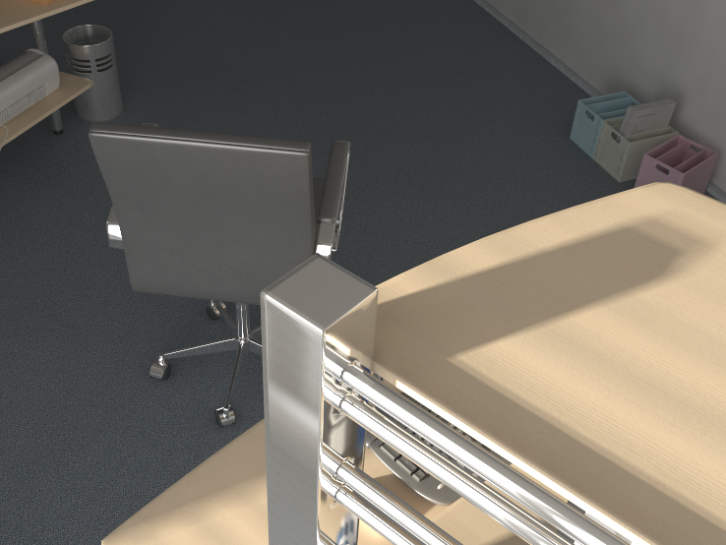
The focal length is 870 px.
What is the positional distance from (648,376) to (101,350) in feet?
7.50

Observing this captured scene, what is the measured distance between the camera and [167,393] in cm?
268

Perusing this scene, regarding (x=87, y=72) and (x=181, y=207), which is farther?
(x=87, y=72)

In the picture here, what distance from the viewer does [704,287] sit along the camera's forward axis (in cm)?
91

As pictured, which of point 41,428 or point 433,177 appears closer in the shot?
point 41,428

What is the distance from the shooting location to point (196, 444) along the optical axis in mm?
2545

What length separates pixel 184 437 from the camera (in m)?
2.56

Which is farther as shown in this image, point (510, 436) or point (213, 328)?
point (213, 328)

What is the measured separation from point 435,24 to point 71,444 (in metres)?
3.18

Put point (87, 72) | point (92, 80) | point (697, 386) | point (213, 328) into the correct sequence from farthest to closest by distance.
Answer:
point (87, 72) → point (92, 80) → point (213, 328) → point (697, 386)

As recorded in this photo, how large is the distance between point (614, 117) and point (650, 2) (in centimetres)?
53

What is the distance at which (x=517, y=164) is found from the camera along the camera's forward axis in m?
3.75

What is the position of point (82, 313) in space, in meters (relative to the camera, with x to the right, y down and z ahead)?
(-0.95, 0.14, 2.93)

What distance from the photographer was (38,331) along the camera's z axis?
2.85m

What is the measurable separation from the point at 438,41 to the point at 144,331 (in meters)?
2.50

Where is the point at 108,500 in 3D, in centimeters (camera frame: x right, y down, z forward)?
(-70, 62, 238)

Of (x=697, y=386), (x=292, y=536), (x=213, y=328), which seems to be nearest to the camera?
(x=697, y=386)

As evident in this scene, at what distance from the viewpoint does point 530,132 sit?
3.96 meters

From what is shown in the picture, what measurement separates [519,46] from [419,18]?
0.60 metres

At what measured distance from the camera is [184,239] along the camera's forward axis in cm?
215

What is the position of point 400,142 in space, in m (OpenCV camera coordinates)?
(0.17, -0.58, 3.84)

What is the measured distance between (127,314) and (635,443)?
2416 millimetres

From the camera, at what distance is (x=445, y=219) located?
3.43 meters
